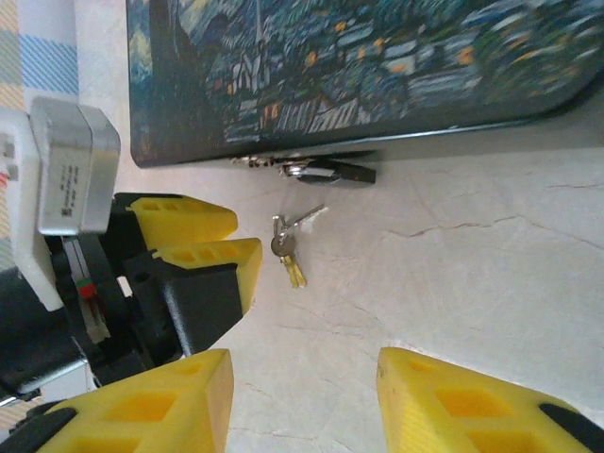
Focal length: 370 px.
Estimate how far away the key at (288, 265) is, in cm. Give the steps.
Real span ≈ 3.7 cm
Endpoints: (281, 237), (294, 288)
Span in the image = √((294 - 281)² + (288 - 237)²) = 53 px
Distance = focal length × real span / span in the image = 370 × 3.7 / 53 = 25.8 cm
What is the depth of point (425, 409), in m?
0.062
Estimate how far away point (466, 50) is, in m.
0.082
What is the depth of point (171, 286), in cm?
16.1
